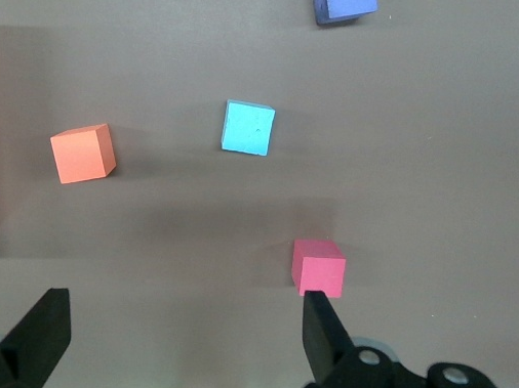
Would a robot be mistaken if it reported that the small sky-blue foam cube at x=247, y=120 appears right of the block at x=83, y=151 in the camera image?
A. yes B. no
B
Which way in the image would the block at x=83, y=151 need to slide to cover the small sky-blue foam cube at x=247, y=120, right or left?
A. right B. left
A
